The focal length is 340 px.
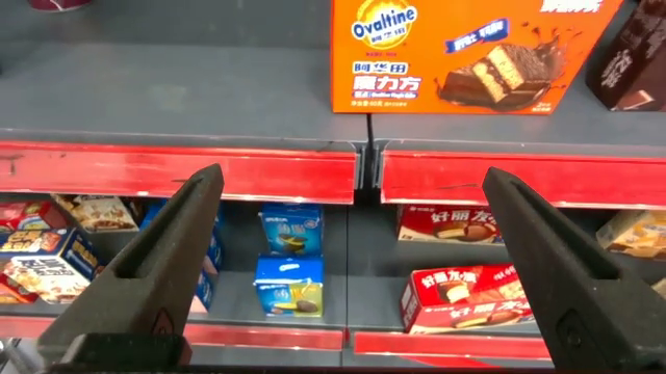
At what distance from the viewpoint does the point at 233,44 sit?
0.349 meters

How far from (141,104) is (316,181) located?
0.535 ft

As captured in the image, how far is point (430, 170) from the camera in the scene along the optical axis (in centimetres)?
24.6

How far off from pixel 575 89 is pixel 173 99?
0.339 meters

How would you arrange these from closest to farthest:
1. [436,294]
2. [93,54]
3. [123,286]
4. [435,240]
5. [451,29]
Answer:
[123,286] < [451,29] < [93,54] < [436,294] < [435,240]

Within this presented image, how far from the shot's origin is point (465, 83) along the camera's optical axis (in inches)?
9.63

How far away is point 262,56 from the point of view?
0.332 metres

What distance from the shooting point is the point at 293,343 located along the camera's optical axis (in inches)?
22.38

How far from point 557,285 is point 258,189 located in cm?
21.3

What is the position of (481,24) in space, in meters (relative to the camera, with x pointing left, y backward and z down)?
(-0.094, -0.214, -0.102)

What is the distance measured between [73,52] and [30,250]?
315 mm

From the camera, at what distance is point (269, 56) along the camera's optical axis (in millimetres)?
332

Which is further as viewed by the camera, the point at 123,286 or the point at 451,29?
the point at 451,29

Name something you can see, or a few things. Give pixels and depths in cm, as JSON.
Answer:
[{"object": "orange box", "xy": [457, 57], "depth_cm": 23.1}]

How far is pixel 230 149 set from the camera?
9.90 inches

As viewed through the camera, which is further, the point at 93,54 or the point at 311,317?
the point at 311,317

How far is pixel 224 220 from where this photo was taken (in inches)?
26.13

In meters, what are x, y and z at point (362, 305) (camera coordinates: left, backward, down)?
(-0.053, -0.570, 0.199)
